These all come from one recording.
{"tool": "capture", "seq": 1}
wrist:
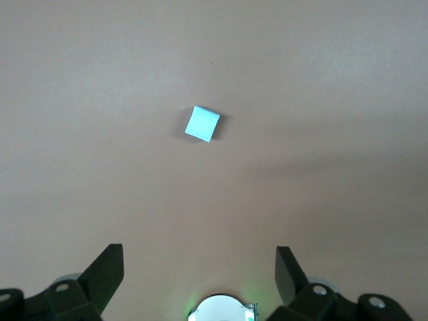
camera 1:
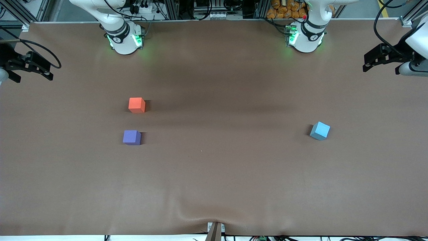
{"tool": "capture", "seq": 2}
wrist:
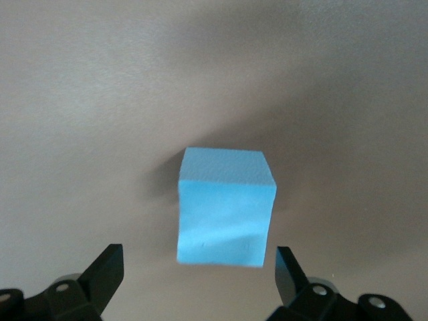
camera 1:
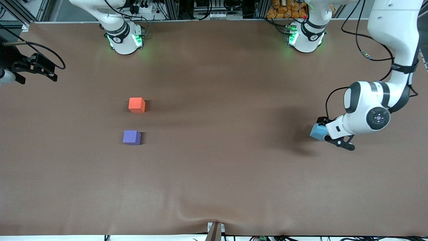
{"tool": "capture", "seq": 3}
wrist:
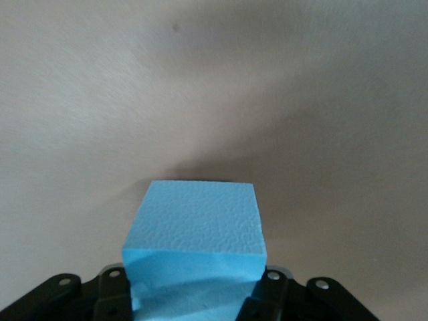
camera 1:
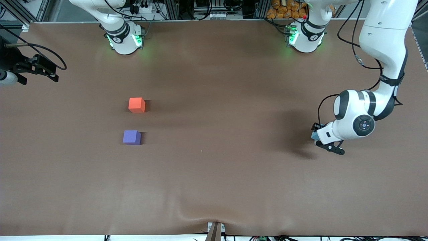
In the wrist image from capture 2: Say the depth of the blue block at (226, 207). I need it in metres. 0.15
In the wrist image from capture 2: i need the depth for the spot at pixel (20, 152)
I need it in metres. 0.20
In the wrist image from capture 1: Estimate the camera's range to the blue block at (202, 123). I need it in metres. 0.56
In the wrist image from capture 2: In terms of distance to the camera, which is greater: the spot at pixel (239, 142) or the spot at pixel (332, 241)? spot at pixel (332, 241)
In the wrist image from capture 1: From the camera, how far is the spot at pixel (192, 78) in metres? 0.59
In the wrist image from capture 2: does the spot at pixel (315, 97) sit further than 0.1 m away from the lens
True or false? true
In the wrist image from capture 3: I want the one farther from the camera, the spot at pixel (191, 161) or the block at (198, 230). spot at pixel (191, 161)
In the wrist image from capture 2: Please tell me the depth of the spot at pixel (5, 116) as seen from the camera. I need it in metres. 0.19
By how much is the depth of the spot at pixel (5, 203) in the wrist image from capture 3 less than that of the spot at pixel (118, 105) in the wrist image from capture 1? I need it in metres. 0.44
